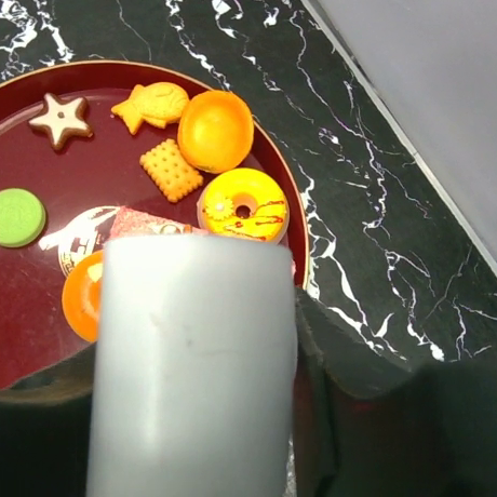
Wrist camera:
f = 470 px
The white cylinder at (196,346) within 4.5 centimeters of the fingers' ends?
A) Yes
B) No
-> B)
